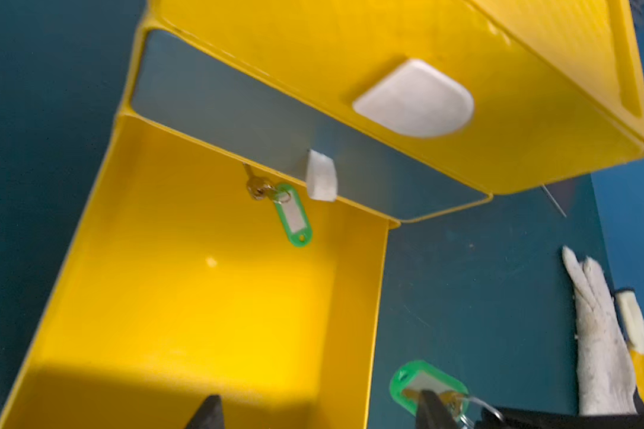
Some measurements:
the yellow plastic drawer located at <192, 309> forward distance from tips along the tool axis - 12.7 cm
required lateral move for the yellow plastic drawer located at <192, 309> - left
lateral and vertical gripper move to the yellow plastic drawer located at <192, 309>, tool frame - left 8.3 cm / down 10.6 cm
